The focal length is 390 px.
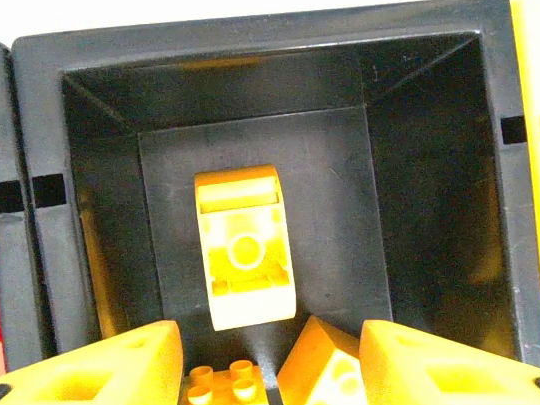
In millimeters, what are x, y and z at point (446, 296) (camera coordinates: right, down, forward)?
(58, 31, 130)

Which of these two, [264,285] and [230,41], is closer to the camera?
[230,41]

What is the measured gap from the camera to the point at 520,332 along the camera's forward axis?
0.101 m

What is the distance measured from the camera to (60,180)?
8.6 centimetres

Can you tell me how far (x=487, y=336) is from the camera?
11.2 centimetres

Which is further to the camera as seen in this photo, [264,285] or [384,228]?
[384,228]

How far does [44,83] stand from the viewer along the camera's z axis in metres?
0.084

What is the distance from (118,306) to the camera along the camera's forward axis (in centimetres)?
10.6

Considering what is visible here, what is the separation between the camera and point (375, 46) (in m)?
0.099

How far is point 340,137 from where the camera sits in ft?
0.558

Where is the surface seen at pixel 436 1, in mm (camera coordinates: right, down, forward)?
(41, -50, 96)

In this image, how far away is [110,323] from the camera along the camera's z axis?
9.6cm

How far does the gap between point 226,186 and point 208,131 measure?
33 mm

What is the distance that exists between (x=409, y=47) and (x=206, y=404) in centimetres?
13.2

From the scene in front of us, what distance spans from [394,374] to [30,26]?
0.179 m

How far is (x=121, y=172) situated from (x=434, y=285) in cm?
11.3

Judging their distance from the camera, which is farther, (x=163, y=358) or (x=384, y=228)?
(x=384, y=228)

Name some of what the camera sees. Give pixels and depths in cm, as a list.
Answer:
- yellow brick (243, 256): 14.4 cm
- red bin (28, 256): 8.6 cm
